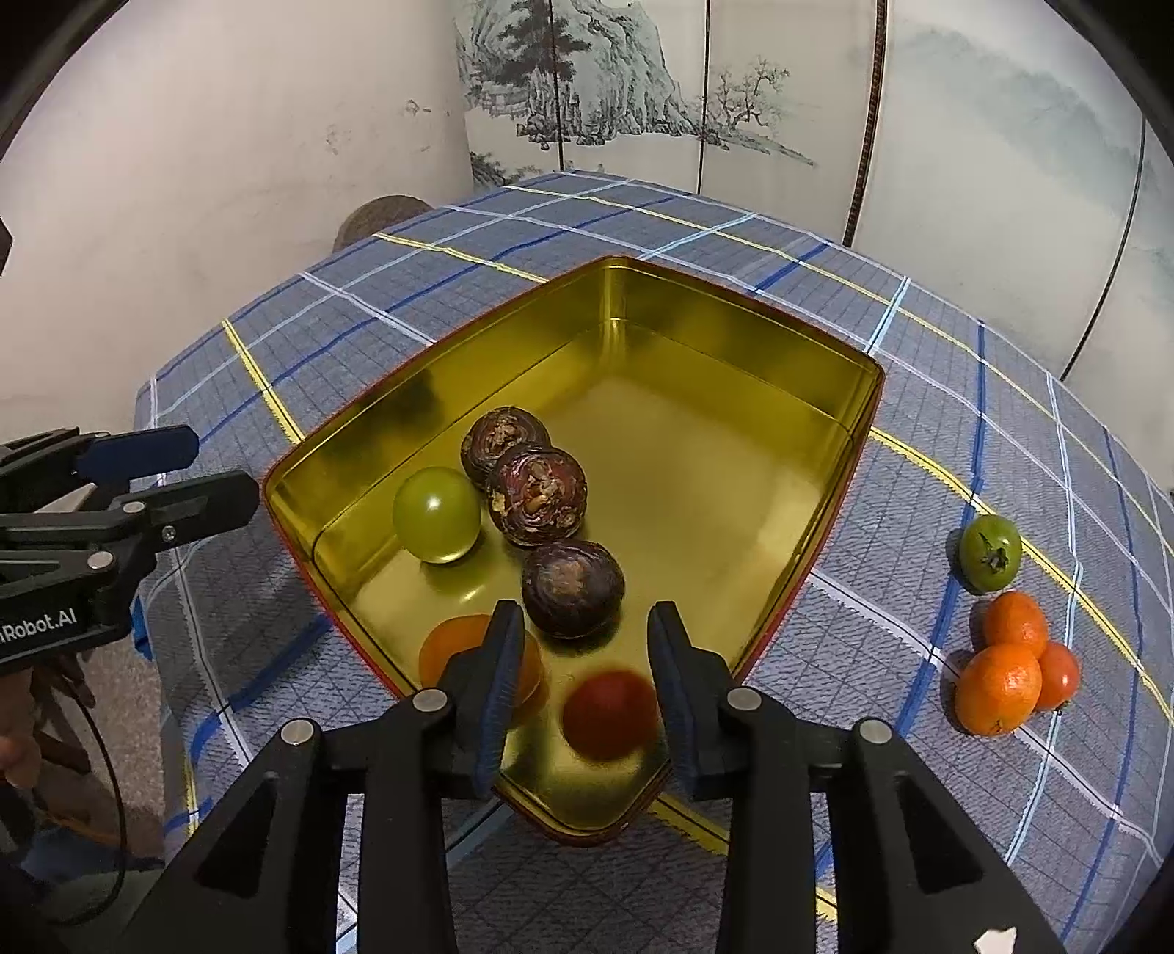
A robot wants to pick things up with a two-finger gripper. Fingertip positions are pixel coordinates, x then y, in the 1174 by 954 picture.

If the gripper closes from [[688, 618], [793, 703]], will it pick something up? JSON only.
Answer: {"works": true}

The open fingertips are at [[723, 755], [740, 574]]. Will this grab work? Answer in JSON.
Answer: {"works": false, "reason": "blocked"}

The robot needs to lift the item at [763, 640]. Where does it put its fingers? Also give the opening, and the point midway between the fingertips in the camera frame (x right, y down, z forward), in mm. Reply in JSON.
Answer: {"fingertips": [[710, 638], [772, 682]], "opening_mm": 26, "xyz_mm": [51, 52, 132]}

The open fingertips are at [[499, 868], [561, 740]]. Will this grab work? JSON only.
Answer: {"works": true}

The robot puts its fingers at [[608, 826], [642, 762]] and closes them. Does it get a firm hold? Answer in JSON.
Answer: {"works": false, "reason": "finger_hits_object"}

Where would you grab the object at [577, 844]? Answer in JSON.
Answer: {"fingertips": [[567, 750], [584, 884]]}

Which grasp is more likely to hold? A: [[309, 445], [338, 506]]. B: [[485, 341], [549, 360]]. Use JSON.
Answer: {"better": "B", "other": "off_balance"}

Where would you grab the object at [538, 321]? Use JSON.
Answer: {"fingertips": [[791, 488], [864, 524]]}

